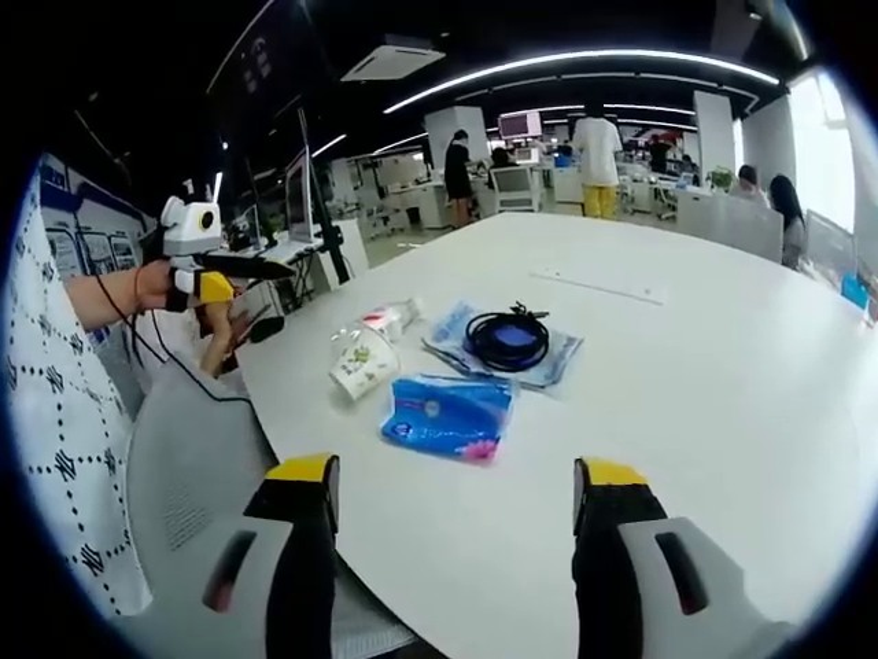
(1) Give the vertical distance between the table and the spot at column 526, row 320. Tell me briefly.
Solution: It's 2.2 cm up.
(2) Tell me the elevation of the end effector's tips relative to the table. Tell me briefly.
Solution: The drop is 13.4 cm.
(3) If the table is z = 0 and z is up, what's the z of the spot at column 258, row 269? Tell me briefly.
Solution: Its height is 19.8 cm.
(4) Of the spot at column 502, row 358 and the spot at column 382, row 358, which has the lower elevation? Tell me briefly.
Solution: It's the spot at column 502, row 358.
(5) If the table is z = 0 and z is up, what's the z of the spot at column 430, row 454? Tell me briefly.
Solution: Its height is 0.0 cm.
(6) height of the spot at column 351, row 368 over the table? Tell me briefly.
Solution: It's 5.0 cm up.
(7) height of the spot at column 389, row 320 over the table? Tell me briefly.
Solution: It's 4.4 cm up.
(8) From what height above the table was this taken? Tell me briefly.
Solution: The camera is at 25.0 cm.
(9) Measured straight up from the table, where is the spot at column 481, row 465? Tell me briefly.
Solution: Its height is 0.0 cm.
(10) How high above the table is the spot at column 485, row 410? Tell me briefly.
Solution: Its height is 2.4 cm.
